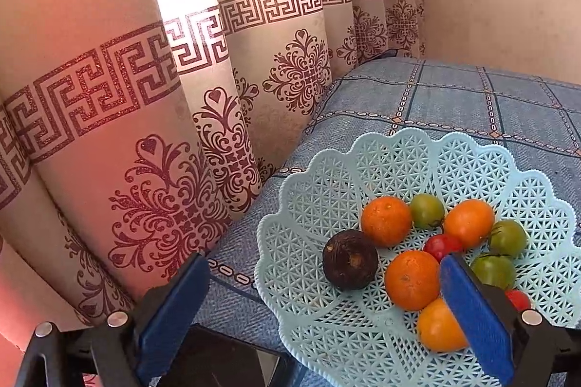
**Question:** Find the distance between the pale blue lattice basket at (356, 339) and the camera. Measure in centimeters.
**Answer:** 16.4 centimeters.

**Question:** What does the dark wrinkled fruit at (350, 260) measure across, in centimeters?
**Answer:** That'd be about 3.8 centimeters.

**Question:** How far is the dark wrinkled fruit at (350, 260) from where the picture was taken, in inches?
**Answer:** It's roughly 7.6 inches from the lens.

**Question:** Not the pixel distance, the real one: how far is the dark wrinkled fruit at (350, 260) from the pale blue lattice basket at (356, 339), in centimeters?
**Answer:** Somewhere around 5.3 centimeters.

